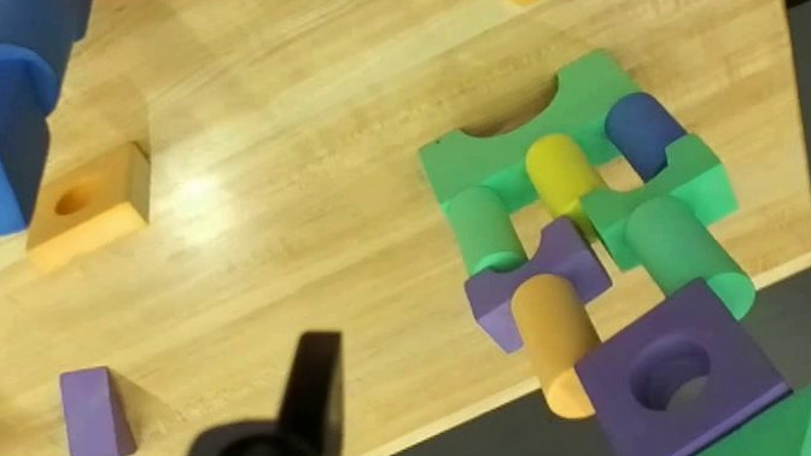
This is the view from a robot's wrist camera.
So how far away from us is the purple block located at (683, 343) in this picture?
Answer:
About 396 millimetres.
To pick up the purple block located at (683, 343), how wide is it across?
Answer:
Best guess: 75 millimetres.
